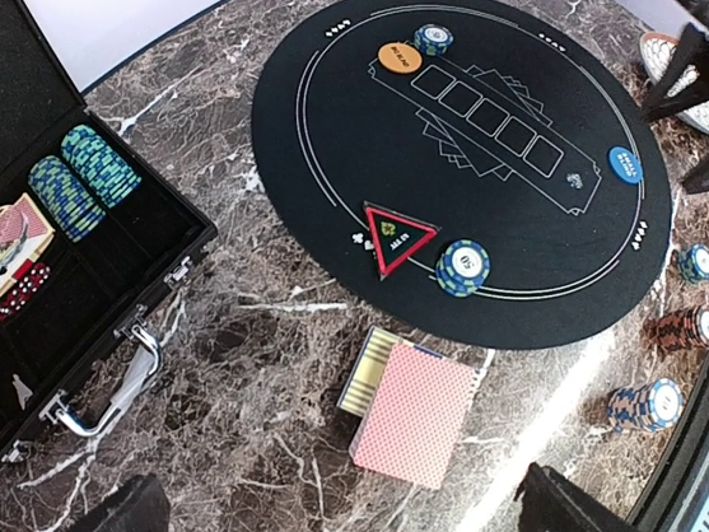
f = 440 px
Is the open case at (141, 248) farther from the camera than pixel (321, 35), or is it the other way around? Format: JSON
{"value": "pixel (321, 35)"}
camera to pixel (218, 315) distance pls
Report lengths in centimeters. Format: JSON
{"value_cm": 33.4}
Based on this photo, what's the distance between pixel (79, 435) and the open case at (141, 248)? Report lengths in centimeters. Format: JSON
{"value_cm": 16.5}
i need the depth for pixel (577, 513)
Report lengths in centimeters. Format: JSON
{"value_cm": 6.7}
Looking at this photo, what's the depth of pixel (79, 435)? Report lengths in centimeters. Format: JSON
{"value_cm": 28.5}
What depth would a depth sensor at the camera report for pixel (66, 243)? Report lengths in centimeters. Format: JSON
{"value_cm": 32.1}
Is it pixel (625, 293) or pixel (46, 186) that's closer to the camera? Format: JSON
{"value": "pixel (46, 186)"}
